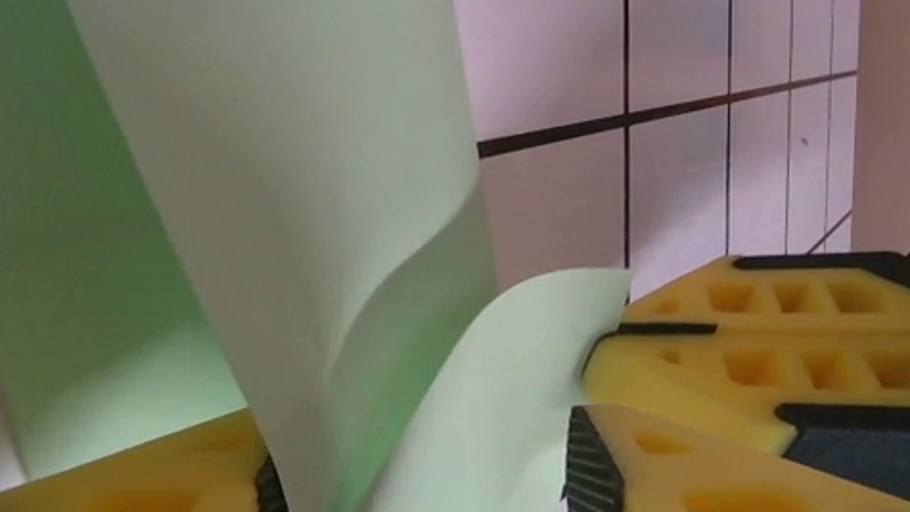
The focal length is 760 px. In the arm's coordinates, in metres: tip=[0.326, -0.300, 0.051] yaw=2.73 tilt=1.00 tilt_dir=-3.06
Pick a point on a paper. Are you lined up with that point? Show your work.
Paper: pixel (263, 81)
Where the gripper would land, going straight down: (227, 372)
Gap right in the picture ≈ 0.006 m
Gap up in the picture ≈ 0.045 m
Picture right, in the arm's axes = (cos(yaw), sin(yaw)) = (cos(2.73), sin(2.73)) = (-0.916, 0.400)
Picture up, in the arm's axes = (-sin(yaw), cos(yaw)) = (-0.400, -0.916)
Move = gap right × picture right + gap up × picture up = 0.006 × (-0.916, 0.400) + 0.045 × (-0.400, -0.916) = (-0.023, -0.039) m
New position = tip + move = (0.326, -0.300) + (-0.023, -0.039) = (0.303, -0.339) m
Length of the move = √((-0.023)² + (-0.039)²) = 0.045 m
Lined up (within 0.02 m)? 0.045 ≥ 0.02, so no
